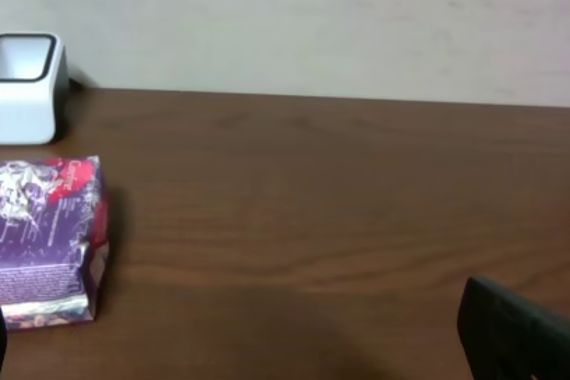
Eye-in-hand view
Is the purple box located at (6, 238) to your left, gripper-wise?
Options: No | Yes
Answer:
Yes
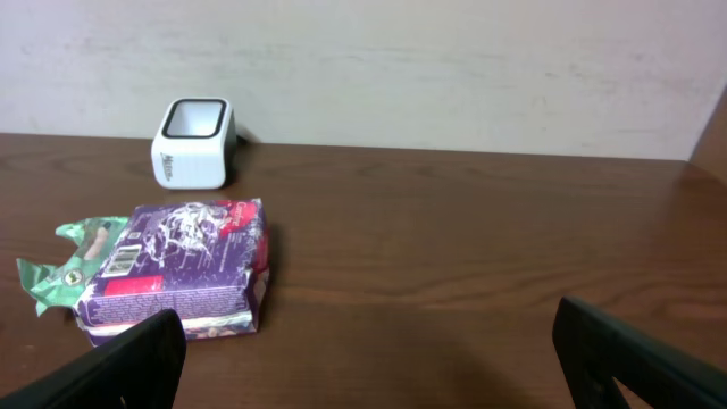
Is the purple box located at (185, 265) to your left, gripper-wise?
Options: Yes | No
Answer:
Yes
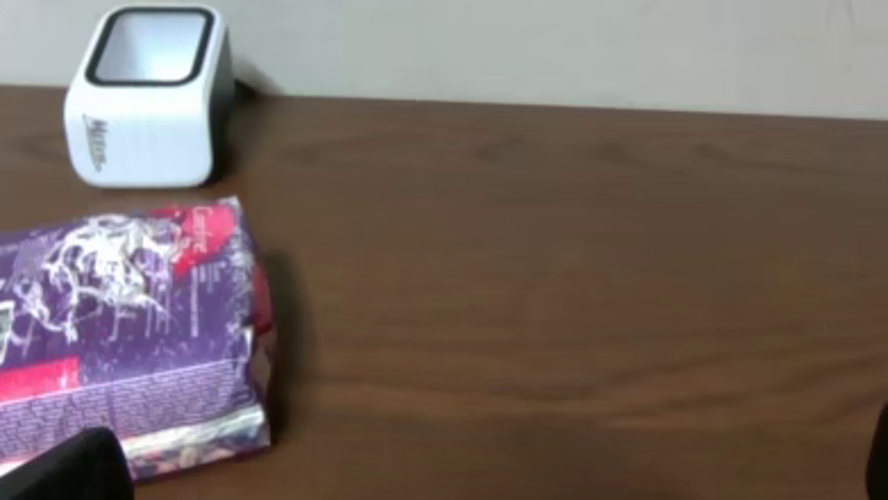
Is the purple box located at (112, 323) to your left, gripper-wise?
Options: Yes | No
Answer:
Yes
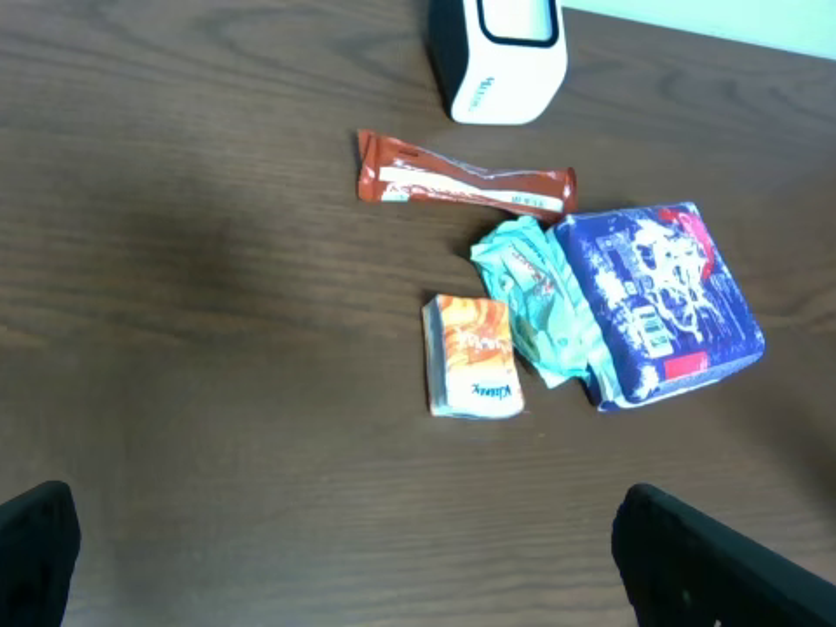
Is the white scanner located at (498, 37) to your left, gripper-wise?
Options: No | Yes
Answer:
No
